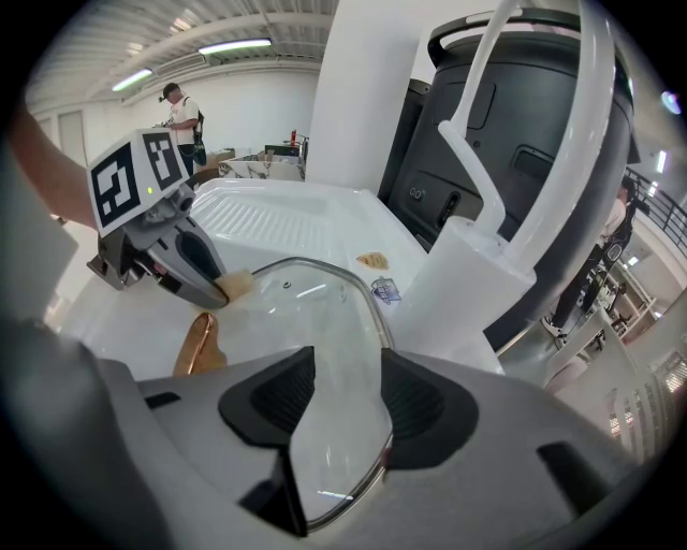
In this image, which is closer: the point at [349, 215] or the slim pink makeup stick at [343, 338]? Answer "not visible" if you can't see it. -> not visible
Find which of the point at [446, 312] and the point at [396, 283] lies farther from the camera. -> The point at [396, 283]
Locate a white faucet with one point. Answer "not visible" if you can't see it. -> [463, 276]
